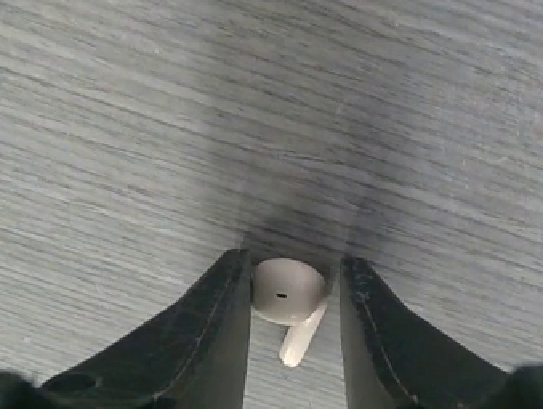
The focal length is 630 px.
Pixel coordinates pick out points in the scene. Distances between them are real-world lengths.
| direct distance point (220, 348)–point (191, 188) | 5.6 cm. |
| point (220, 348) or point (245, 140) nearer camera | Point (220, 348). |
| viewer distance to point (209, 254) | 15.3 cm. |
